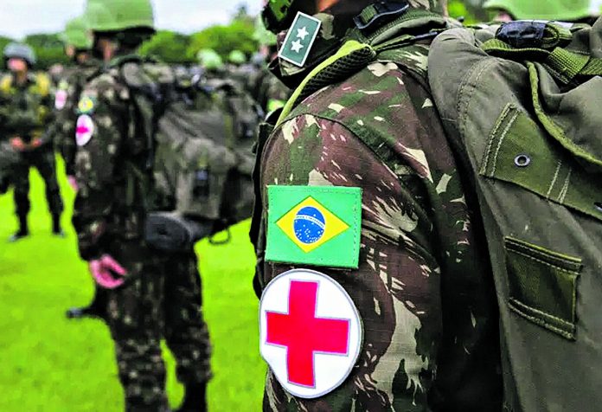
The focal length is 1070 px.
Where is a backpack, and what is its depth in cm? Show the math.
Pixel: (186, 160)
Edges: (158, 65), (207, 236)
Size in the image = √((207 − 158)² + (236 − 65)²) = 178 px
Physical size ≈ 76.3 cm
Distance from the camera = focal length × physical size ÷ size in the image = 1070 × 76.3 ÷ 178 = 458.7 cm
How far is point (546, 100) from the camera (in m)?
2.28
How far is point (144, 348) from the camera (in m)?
4.65
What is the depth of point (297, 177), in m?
2.36
